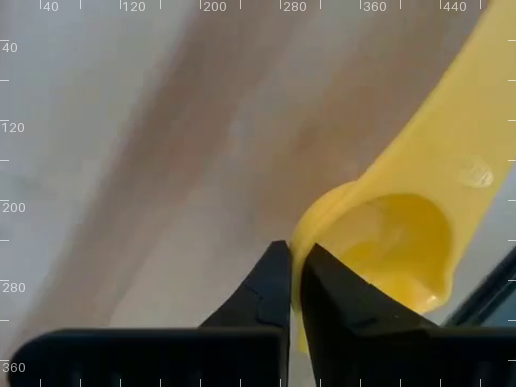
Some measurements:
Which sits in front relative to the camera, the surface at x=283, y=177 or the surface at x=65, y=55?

The surface at x=65, y=55.

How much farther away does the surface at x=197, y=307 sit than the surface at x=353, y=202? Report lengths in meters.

0.040 m.

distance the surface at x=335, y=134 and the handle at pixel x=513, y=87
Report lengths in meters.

0.063 m.

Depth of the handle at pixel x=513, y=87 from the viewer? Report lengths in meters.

0.122 m.

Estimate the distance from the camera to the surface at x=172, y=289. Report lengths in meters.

0.137 m.

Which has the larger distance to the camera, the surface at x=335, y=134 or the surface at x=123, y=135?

The surface at x=335, y=134.

